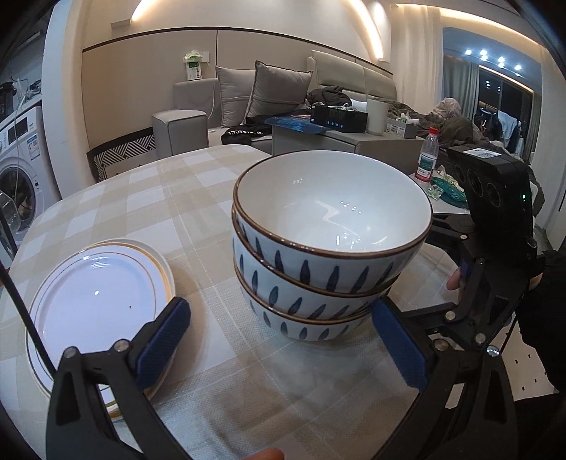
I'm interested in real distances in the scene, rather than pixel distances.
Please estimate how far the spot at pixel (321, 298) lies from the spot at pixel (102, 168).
Approx. 1722 millimeters.

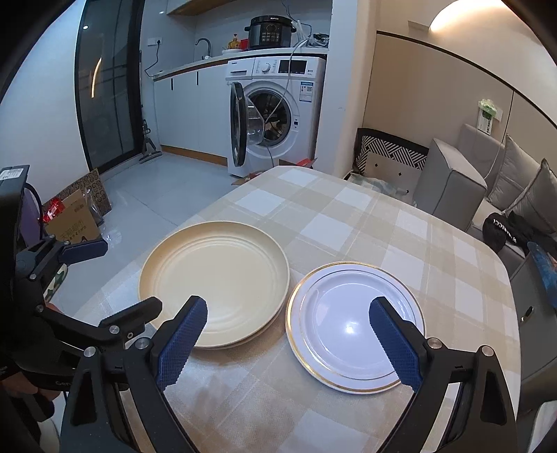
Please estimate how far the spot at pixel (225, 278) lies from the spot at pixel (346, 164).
Approx. 1265 millimeters.

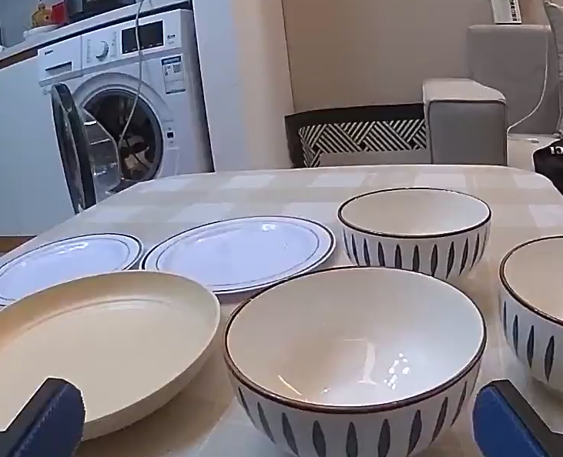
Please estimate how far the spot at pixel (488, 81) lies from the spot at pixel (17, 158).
Approx. 1860 millimeters.

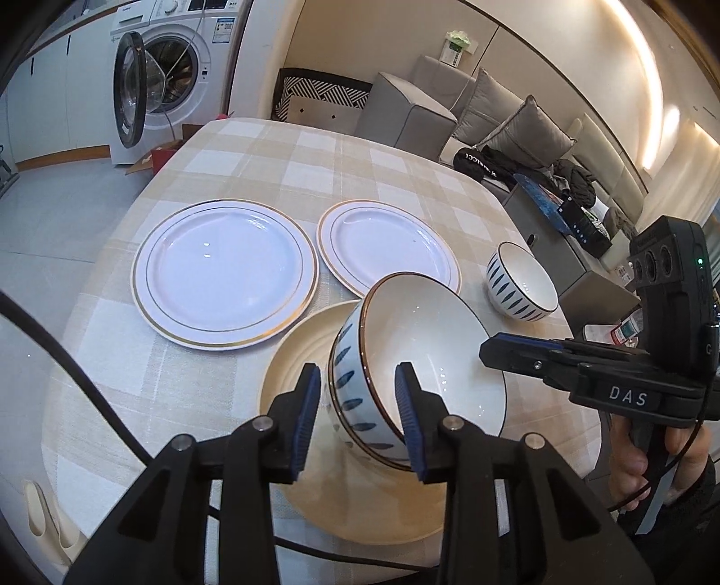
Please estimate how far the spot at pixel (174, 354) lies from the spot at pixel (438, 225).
Approx. 395 millimeters.

